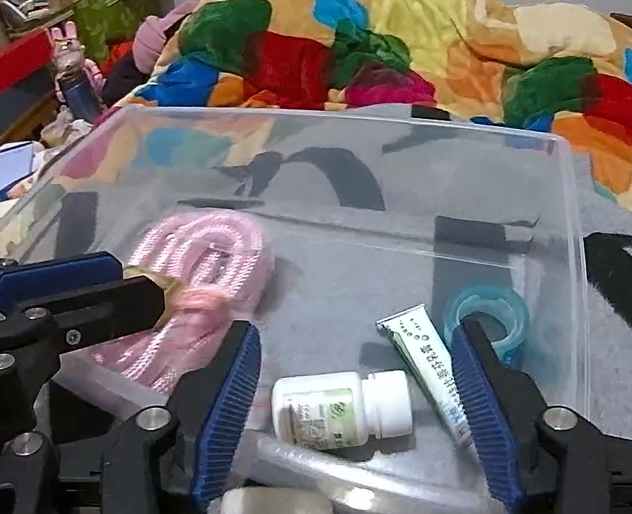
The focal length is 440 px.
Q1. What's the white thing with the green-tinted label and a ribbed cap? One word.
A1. Bottle

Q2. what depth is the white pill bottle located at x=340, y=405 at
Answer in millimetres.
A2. Its depth is about 150 mm.

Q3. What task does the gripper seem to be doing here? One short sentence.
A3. It seems to be picking up or placing small items in a clear plastic bin.

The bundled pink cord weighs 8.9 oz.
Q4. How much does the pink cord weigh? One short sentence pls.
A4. The pink cord weighs 8.9 oz.

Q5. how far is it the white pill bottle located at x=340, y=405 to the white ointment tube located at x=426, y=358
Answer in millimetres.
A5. Somewhere around 47 mm.

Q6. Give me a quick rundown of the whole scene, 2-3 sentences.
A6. A clear plastic bin holds a bundled pink cord, a white bottle lying on its side, a white tube with printed text and a teal ring-shaped item. Black gripper fingers with blue ridged pads reach in from the bottom and left. Behind the bin are a grey and black fabric and a multicolored blanket.

